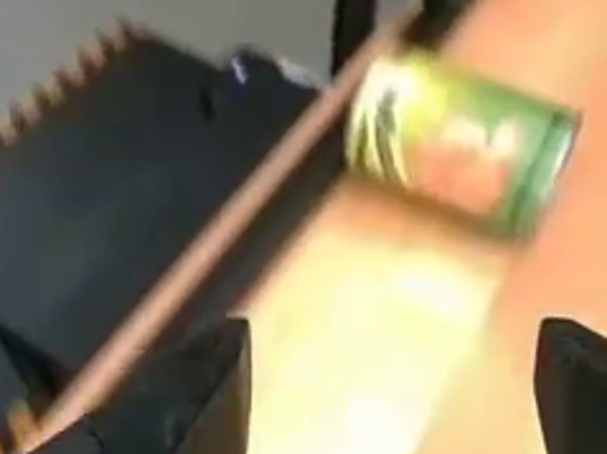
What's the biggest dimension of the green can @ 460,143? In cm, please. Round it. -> ~10 centimeters
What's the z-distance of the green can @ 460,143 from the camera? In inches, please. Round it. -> ~15 inches
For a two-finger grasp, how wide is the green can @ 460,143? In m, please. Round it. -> ~0.06 meters
